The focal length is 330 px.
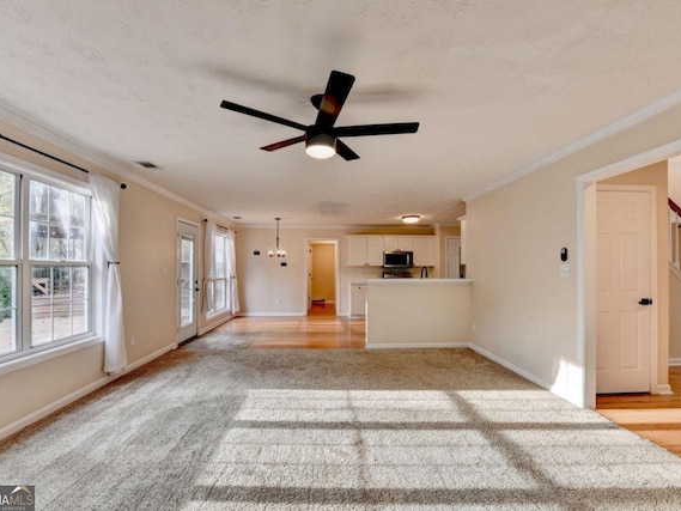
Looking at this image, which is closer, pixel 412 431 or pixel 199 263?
pixel 412 431

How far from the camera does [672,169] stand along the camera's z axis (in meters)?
5.84

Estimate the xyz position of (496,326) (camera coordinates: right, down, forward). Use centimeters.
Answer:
(212, 96, 444)

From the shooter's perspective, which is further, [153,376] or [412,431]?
[153,376]

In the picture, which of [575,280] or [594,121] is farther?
[575,280]

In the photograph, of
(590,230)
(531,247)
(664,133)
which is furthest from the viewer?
(531,247)

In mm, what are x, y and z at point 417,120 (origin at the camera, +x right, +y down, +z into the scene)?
(590, -1041, 2509)

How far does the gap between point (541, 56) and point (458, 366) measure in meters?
3.52

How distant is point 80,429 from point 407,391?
2.82m

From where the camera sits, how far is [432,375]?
3.85 m

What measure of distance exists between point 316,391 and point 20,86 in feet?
10.8

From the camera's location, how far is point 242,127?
2638mm

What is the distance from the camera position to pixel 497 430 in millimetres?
2531

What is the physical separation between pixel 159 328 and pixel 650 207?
6081 mm

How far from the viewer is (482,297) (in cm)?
485

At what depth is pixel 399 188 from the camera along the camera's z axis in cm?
467

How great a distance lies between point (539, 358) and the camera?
3514 mm

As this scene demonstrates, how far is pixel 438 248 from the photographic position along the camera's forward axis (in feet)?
26.7

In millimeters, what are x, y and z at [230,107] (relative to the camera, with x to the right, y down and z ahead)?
(-597, -805, 1769)

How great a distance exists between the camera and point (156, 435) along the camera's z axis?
96.4 inches

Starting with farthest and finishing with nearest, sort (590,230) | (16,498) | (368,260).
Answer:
(368,260)
(590,230)
(16,498)

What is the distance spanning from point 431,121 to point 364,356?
131 inches

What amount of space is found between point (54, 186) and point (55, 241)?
1.65 feet
